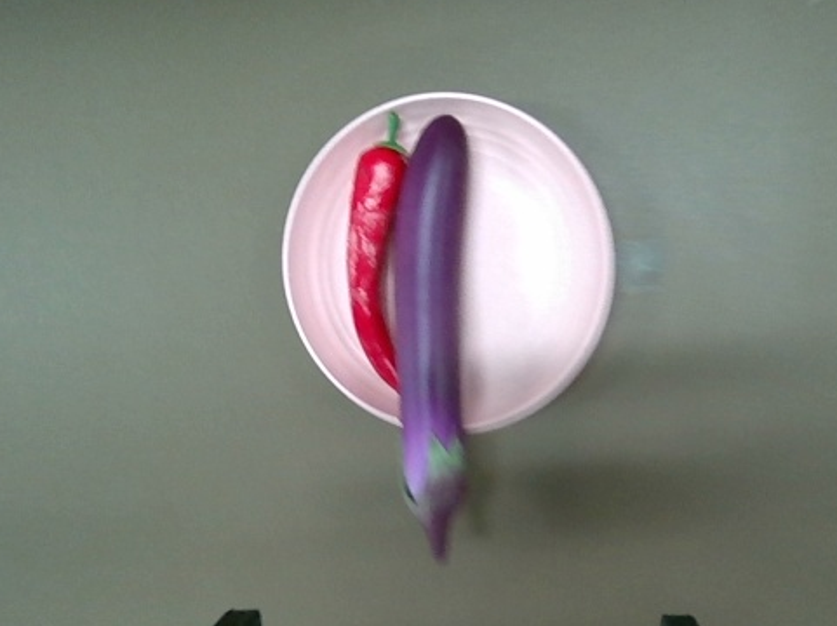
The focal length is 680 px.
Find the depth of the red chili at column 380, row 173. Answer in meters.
Close to 0.392 m.

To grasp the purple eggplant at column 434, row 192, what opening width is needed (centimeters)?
3.6 cm

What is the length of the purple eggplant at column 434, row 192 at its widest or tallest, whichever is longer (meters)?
About 0.236 m, I think.

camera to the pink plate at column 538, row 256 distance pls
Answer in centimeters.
It's roughly 40.6 cm from the lens.

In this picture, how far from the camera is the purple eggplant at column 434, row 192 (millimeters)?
375 mm.

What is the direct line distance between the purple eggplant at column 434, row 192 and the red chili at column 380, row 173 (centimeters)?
Somewhere around 4.1 cm.

